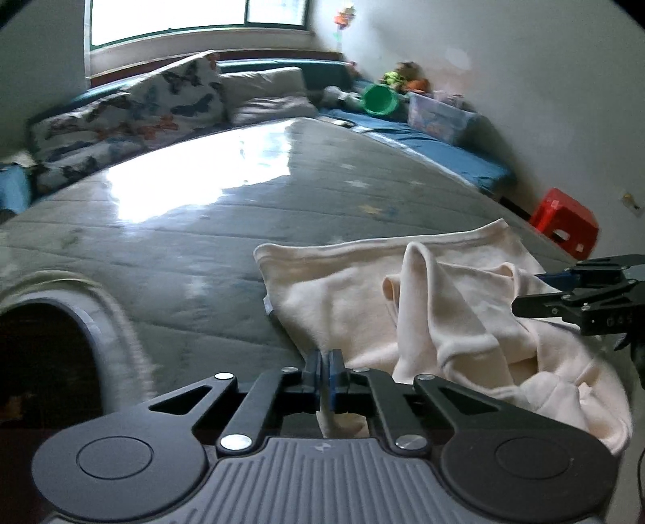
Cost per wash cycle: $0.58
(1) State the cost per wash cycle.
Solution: The cost per wash cycle is $0.58.
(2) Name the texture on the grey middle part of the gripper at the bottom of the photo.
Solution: Parallel raised ridges
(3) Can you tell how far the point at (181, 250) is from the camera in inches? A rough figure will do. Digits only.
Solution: 9
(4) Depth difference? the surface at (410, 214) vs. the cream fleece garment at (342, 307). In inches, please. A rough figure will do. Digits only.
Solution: 5
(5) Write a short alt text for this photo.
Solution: Black gripper reaching a crumpled cream fabric item on a glossy grey surface in a living space.
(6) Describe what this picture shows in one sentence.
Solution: A black robotic gripper is at a crumpled cream cloth item on a shiny grey surface, with a cushioned blue seat, toys and a red stool in the background.
